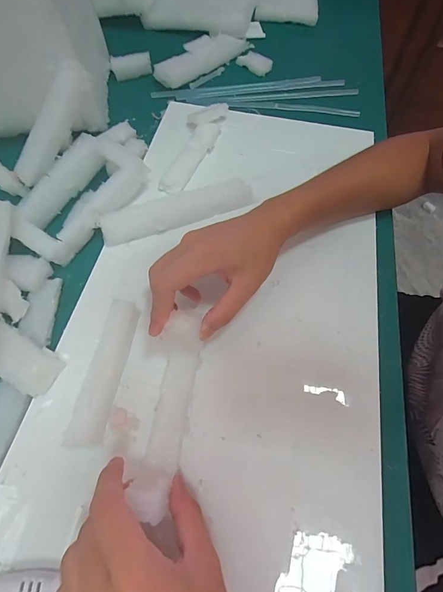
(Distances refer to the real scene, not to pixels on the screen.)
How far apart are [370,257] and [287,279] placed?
0.335 feet

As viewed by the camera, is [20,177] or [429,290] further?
[429,290]

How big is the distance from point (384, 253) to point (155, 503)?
0.32m

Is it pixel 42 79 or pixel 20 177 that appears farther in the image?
pixel 20 177

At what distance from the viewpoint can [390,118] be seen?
945 millimetres

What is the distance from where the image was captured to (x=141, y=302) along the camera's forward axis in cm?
35.3

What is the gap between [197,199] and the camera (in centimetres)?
37.5

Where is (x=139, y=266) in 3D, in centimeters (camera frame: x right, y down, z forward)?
(-8.7, -3.4, 37.2)

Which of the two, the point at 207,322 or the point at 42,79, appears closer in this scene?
the point at 207,322

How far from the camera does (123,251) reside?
0.38 m

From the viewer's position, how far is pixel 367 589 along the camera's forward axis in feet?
0.87

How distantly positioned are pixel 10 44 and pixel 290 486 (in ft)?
1.60

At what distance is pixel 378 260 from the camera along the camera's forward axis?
0.37 m

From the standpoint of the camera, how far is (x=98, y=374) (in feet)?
1.00

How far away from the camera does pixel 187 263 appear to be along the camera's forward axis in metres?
0.27

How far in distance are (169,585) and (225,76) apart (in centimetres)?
58.3

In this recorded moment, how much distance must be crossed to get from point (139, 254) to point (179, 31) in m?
0.45

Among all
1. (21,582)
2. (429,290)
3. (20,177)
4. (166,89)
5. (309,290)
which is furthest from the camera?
(429,290)

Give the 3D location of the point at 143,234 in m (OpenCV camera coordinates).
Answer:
(-0.086, -0.071, 0.380)

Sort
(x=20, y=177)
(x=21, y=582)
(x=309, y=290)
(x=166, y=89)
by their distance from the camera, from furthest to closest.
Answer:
(x=166, y=89) → (x=20, y=177) → (x=309, y=290) → (x=21, y=582)

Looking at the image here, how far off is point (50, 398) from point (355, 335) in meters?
0.28

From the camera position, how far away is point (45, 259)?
1.192 ft

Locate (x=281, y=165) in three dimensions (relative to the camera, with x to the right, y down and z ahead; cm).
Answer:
(8.0, -17.4, 42.2)
